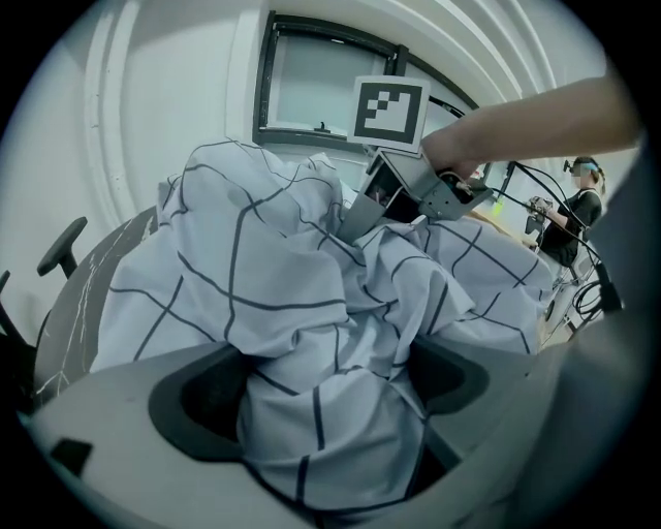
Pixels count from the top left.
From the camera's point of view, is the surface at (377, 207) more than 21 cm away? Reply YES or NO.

NO

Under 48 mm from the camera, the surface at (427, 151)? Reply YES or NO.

NO

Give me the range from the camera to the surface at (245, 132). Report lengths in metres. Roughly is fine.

0.60 m

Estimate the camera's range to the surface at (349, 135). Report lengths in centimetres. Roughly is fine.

12 cm

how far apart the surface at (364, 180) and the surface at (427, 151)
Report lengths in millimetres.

1257 mm

